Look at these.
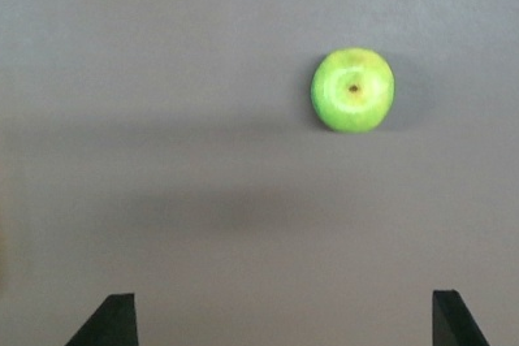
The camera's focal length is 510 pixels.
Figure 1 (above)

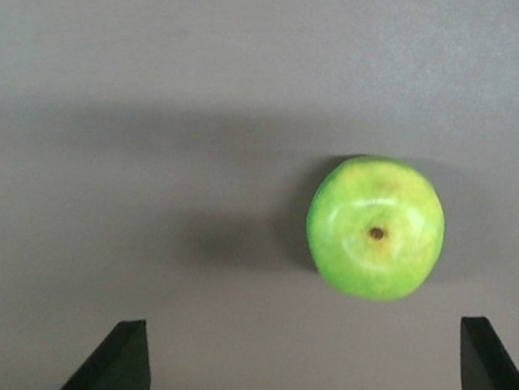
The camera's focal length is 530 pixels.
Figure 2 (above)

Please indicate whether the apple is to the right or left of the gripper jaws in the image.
right
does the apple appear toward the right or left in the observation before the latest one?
right
